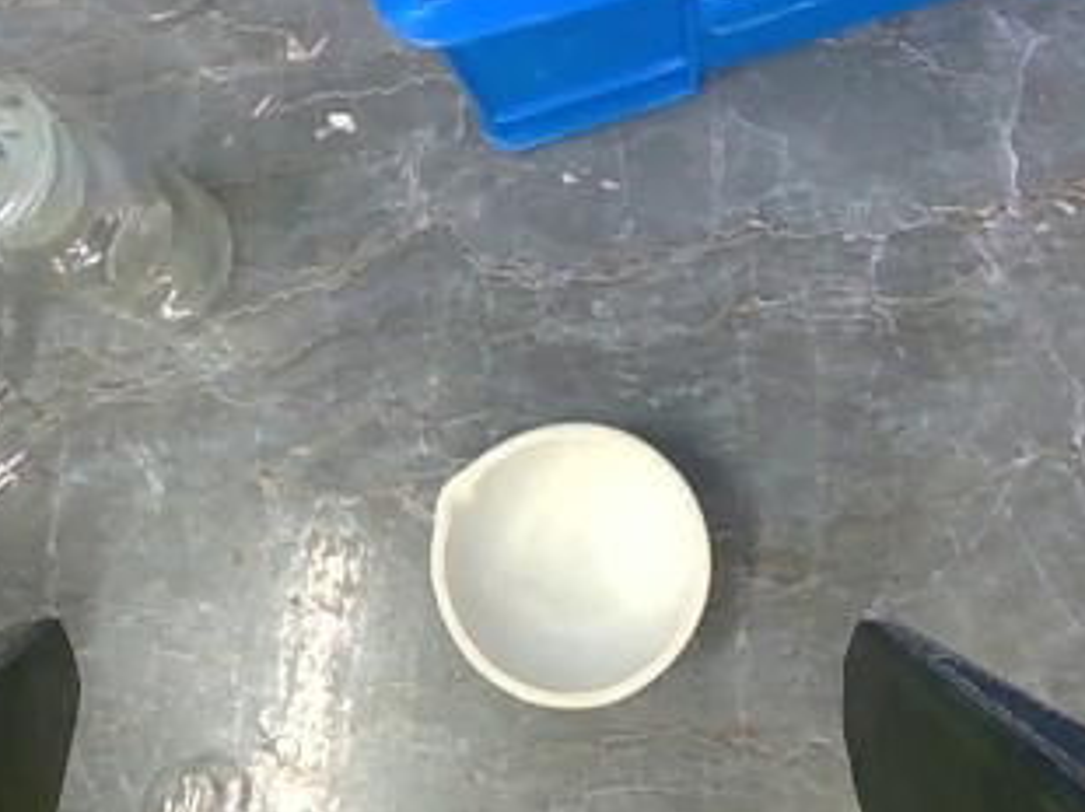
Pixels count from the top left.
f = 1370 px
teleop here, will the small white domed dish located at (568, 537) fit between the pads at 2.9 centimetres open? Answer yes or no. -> no
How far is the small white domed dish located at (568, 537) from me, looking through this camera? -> 0.327 metres
